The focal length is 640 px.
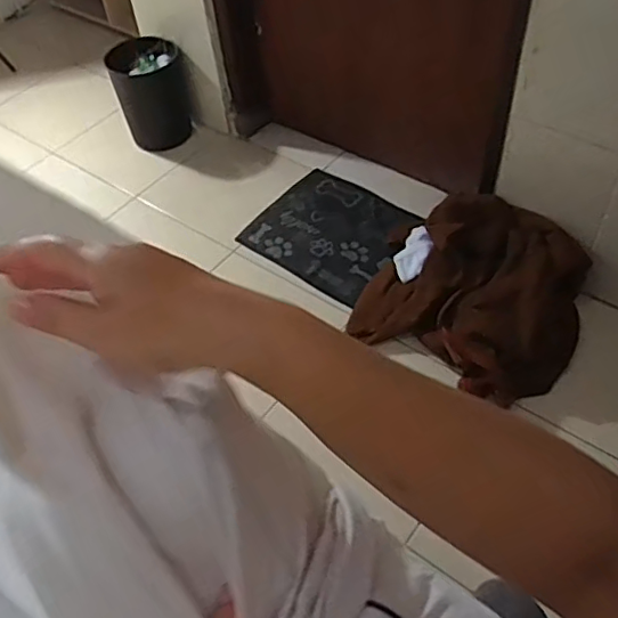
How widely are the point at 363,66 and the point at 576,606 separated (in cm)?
159.3

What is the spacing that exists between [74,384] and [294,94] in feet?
5.36

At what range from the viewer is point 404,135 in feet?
5.60

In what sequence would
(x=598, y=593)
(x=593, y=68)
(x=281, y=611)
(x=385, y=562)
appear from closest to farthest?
(x=598, y=593)
(x=281, y=611)
(x=385, y=562)
(x=593, y=68)

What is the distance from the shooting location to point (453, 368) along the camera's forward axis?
1.41 metres

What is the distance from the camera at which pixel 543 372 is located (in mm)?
1356

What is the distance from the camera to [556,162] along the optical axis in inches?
62.17

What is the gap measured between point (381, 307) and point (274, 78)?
0.81 m

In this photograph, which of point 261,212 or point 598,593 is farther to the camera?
point 261,212

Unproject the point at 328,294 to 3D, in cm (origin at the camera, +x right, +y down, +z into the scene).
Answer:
(4.9, -3.5, 159.4)

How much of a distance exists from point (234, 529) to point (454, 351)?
1.10 meters

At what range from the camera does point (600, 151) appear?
4.701 ft

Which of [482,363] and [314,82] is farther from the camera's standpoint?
[314,82]

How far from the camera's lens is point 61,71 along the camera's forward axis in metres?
2.19

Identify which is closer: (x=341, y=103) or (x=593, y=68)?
(x=593, y=68)

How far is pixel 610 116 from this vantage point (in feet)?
4.32

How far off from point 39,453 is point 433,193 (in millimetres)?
1463

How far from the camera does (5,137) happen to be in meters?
2.08

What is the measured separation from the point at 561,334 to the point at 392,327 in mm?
359

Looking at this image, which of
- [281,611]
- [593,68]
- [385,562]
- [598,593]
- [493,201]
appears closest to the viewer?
[598,593]

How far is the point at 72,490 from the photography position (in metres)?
0.33

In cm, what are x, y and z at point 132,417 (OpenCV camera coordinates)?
(-9.2, 5.7, 33.5)

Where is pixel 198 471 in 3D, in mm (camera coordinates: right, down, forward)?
(-56, 82, 325)
